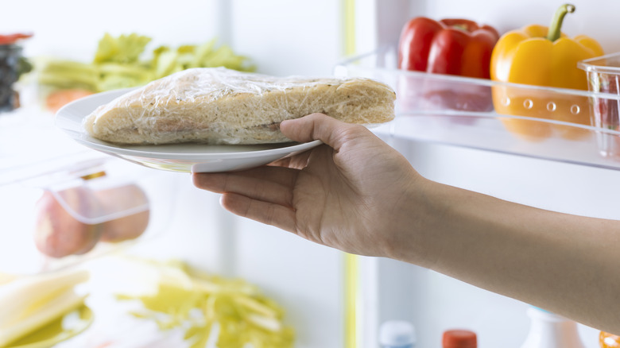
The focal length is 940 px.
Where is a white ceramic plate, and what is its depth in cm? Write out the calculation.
Position in the image: (172, 151)
Opposite edges: (56, 122), (318, 144)
Size in pixels = sqrt((318 - 56)**2 + (144 - 122)**2) = 263 px
Real size ~ 17.3 cm
Depth = focal length * real size / size in pixels = 940 * 17.3 / 263 = 61.8 cm
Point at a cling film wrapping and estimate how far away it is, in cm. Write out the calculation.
Position in the image: (234, 108)
Opposite edges: (86, 117), (393, 96)
Size in pixels = sqrt((393 - 86)**2 + (117 - 96)**2) = 308 px
Real size ~ 21.4 cm
Depth = focal length * real size / size in pixels = 940 * 21.4 / 308 = 65.3 cm
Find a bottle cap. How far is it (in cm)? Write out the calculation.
Position in the image: (397, 334)
Opposite edges: (379, 333), (415, 334)
Size in pixels = sqrt((415 - 379)**2 + (334 - 333)**2) = 36 px
Real size ~ 3.3 cm
Depth = focal length * real size / size in pixels = 940 * 3.3 / 36 = 86.2 cm
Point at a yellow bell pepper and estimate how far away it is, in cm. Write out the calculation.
Position in the image: (544, 71)
Opposite edges: (540, 139), (562, 5)
Size in pixels = sqrt((562 - 540)**2 + (139 - 5)**2) = 136 px
Real size ~ 10.5 cm
Depth = focal length * real size / size in pixels = 940 * 10.5 / 136 = 72.6 cm
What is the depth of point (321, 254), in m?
1.05
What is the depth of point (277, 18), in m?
1.02
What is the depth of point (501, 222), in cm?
64.7
